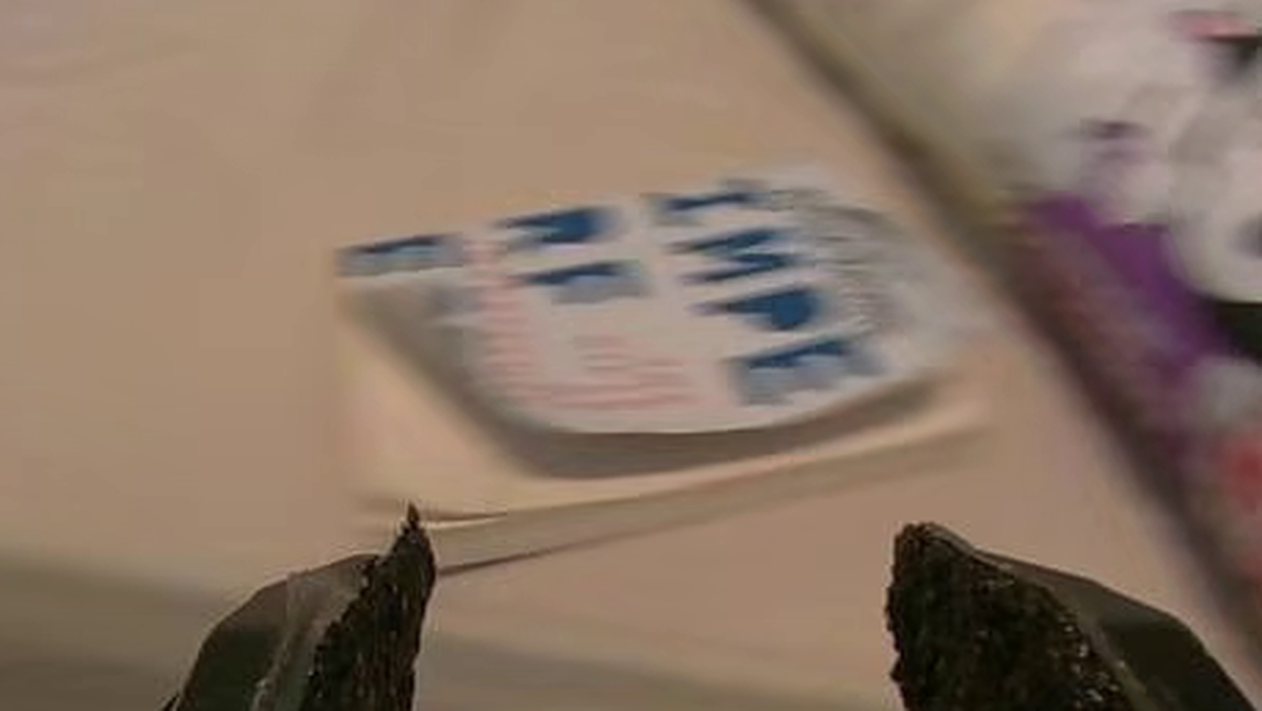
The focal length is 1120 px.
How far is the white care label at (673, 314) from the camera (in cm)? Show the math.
Physical size ≈ 19.1 cm
Edges: (424, 357), (935, 271)
Apparent size = sqrt((935 - 424)^2 + (357 - 271)^2) = 518 px
Depth = focal length * physical size / apparent size = 1120 * 19.1 / 518 = 41.3 cm
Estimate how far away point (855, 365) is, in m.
0.390
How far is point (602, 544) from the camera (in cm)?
36.3
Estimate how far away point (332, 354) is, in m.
0.410
